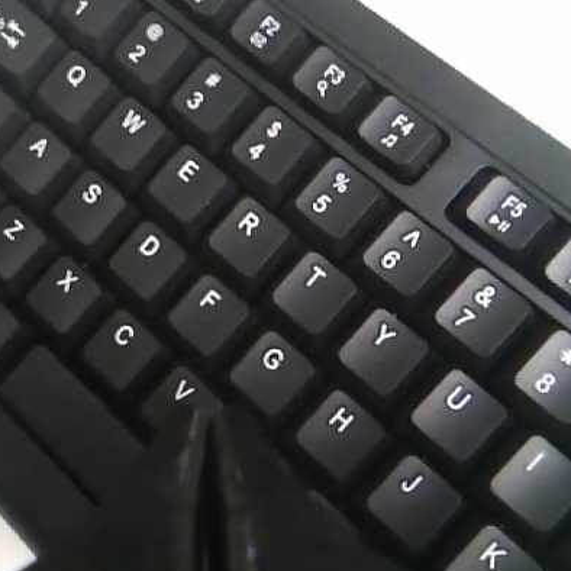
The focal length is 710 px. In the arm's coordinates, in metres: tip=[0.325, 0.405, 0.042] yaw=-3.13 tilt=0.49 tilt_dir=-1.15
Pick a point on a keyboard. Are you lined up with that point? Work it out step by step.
Keyboard: pixel (134, 200)
Going straight down, the gripper lands at: (237, 467)
Offset right in the picture ~ -0.026 m
Offset up in the picture ~ 0.059 m
Picture right, in the arm's axes = (cos(yaw), sin(yaw)) = (cos(-3.13), sin(-3.13)) = (-1.000, -0.012)
Picture up, in the arm's axes = (-sin(yaw), cos(yaw)) = (0.012, -1.000)
Move = offset right * picture right + offset up * picture up = -0.026 * (-1.000, -0.012) + 0.059 * (0.012, -1.000) = (0.027, -0.059) m
Target = tip + move = (0.325, 0.405) + (0.027, -0.059) = (0.352, 0.346) m
Length of the move = sqrt(0.027**2 + (-0.059)**2) = 0.065 m
Lined up (within 0.02 m)? 0.065 >= 0.02, so no
